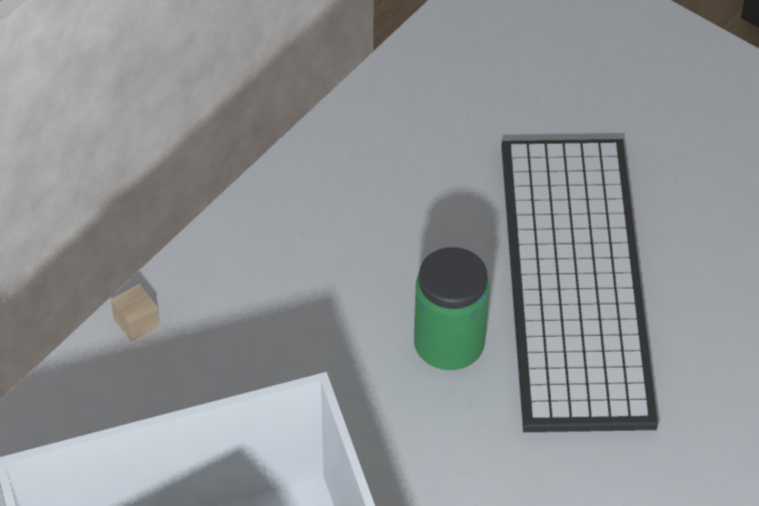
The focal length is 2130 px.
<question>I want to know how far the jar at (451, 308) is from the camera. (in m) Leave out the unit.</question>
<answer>2.02</answer>
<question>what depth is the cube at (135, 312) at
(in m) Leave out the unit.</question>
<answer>2.10</answer>
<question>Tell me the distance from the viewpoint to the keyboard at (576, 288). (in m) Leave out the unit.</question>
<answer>2.15</answer>
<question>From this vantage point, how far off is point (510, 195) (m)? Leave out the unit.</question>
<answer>2.22</answer>
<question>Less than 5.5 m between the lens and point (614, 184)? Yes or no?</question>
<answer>Yes</answer>
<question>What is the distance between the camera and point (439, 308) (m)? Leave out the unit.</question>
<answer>2.02</answer>
